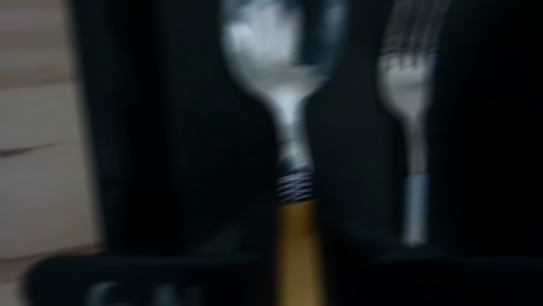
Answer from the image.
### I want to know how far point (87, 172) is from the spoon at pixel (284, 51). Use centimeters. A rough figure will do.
8 cm.

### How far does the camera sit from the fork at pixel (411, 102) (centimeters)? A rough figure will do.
11 cm.

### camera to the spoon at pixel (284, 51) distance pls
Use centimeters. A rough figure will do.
10 cm.

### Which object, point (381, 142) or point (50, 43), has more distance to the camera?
Point (381, 142).

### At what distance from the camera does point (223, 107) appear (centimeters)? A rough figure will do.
10 cm.

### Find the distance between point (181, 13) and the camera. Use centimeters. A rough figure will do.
10 cm.

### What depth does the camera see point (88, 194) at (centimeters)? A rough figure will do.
10 cm.

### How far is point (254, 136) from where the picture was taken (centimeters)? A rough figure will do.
11 cm.

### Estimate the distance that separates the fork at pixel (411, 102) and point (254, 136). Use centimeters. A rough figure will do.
7 cm.

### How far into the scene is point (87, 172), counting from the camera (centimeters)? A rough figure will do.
10 cm.

